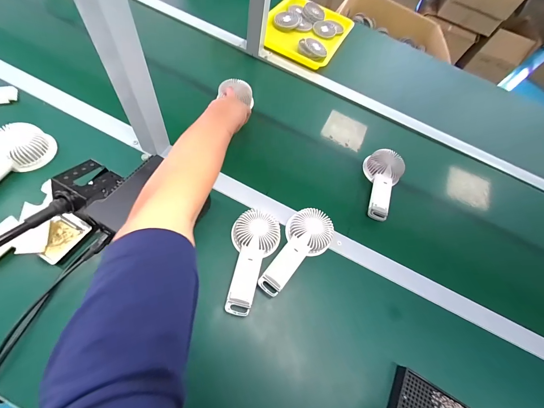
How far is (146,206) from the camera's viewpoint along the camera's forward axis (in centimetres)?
23.6

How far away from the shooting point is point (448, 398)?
14.76 inches

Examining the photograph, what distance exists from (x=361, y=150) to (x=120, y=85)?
719 mm

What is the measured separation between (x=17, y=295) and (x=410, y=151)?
90.5cm

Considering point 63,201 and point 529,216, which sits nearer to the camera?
point 63,201

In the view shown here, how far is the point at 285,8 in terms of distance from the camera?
2.826ft

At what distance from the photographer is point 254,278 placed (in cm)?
41.0

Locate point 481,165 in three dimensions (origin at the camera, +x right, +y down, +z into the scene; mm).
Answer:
(520, -96, 617)

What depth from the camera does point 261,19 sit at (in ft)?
2.12

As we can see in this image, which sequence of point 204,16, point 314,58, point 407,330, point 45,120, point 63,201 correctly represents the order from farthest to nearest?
1. point 204,16
2. point 314,58
3. point 45,120
4. point 407,330
5. point 63,201

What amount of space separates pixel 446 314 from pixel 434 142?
38.3 centimetres

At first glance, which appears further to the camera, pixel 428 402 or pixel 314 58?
pixel 314 58

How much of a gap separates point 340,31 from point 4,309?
1100 millimetres

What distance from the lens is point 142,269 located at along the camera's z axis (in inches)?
7.49

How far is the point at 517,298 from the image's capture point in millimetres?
701

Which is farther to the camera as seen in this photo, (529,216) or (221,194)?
(529,216)

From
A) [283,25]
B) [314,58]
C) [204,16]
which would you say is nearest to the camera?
[314,58]

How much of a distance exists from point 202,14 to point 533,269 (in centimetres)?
136.2

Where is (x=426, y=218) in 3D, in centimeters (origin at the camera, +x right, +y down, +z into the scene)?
(51.1, 4.7, 81.9)

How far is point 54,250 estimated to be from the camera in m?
0.38

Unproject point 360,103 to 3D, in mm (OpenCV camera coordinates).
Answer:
(243, -275, 682)

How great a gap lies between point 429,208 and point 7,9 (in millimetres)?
1418

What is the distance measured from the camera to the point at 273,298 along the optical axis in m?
0.43
